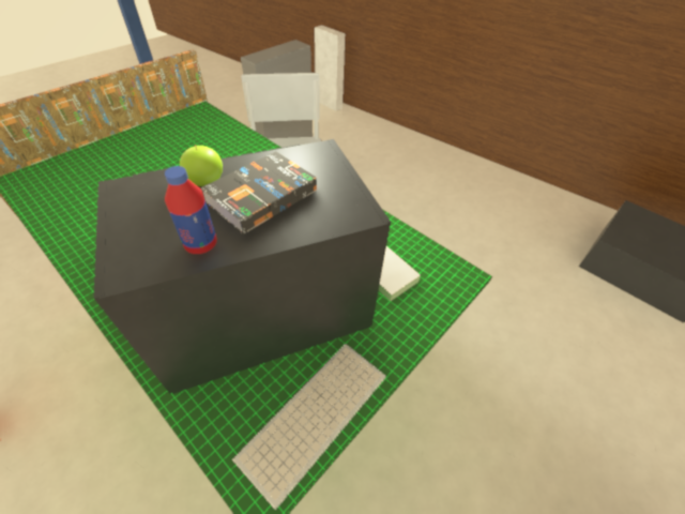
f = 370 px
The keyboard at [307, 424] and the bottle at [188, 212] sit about 52.1 cm from each other.
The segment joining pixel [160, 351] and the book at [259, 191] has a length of 37.2 cm.
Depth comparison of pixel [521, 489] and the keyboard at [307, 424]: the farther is pixel [521, 489].
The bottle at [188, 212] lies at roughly 58.4 cm from the camera.
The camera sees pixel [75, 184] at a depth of 135.5 cm.
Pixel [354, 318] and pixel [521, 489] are 119.4 cm apart.
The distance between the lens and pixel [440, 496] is 148.6 cm.
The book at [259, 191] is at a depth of 71.9 cm.
